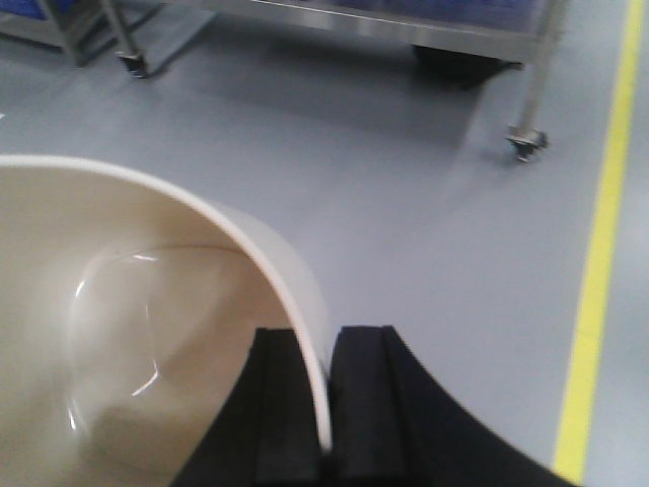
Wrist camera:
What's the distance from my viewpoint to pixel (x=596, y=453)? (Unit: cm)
The camera is separated from pixel (x=596, y=453) by 99.3cm.
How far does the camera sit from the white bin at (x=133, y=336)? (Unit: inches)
In camera coordinates, the white bin at (x=133, y=336) has a depth of 8.0in.
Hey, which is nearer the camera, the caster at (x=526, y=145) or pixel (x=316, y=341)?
Looking at the caster at (x=526, y=145) and pixel (x=316, y=341), the camera sits closer to pixel (x=316, y=341).
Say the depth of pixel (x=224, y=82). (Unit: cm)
The estimated depth of pixel (x=224, y=82) from the camera is 183.5cm.
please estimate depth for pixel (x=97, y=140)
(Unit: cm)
Seen from the camera, pixel (x=97, y=140) lies at a depth of 166.2cm.
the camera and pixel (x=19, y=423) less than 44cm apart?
Yep.
